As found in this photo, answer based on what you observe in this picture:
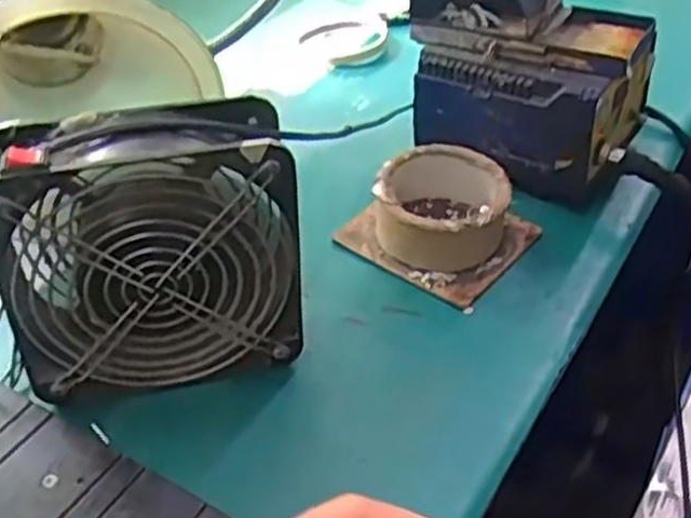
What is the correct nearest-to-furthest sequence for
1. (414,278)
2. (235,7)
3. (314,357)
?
(314,357), (414,278), (235,7)

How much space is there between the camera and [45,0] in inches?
17.00

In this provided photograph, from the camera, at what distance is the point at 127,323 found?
0.431m

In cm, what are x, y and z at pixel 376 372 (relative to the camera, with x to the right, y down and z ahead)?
(1.8, 6.7, 48.4)

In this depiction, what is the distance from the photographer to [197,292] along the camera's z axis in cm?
43.0

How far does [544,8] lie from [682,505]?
16.58 inches

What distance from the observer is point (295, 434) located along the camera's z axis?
45.7 cm

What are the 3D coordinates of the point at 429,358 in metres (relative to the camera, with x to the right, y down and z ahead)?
(0.049, 0.059, 0.490)

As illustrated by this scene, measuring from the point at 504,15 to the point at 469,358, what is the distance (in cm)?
26.7

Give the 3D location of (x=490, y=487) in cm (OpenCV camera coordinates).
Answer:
(7.8, 12.2, 44.5)

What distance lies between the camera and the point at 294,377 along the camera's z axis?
0.476m

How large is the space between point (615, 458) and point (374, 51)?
1.802ft

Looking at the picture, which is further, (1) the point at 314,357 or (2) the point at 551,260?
(2) the point at 551,260

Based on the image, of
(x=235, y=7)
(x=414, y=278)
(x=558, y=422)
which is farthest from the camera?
(x=558, y=422)

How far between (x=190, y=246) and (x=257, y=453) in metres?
0.122

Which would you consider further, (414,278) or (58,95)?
(58,95)

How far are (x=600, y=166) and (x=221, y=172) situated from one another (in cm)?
30.6

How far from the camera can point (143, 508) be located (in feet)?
1.269

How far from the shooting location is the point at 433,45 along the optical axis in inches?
23.68

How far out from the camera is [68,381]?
448mm

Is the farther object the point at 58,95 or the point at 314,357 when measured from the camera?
the point at 58,95

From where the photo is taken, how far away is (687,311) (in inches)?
38.29

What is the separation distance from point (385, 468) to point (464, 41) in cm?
31.0
